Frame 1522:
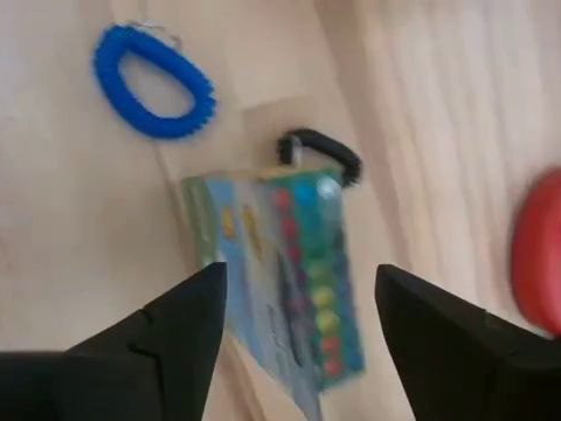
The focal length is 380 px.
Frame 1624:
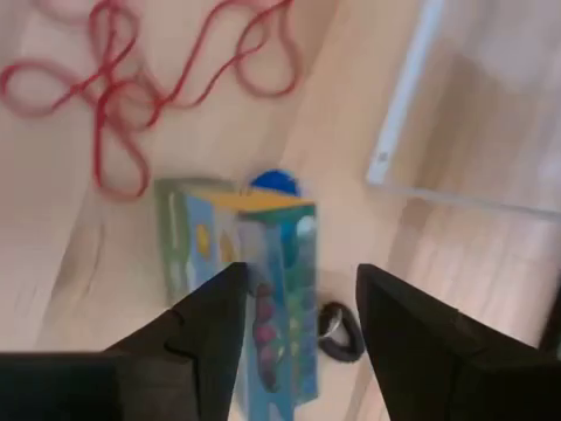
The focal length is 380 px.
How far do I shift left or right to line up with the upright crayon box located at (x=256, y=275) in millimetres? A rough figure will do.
left: 15 mm
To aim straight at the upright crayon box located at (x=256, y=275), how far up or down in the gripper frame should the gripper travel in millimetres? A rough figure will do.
up: 3 mm
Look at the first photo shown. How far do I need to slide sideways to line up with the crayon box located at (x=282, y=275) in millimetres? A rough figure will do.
left: 8 mm
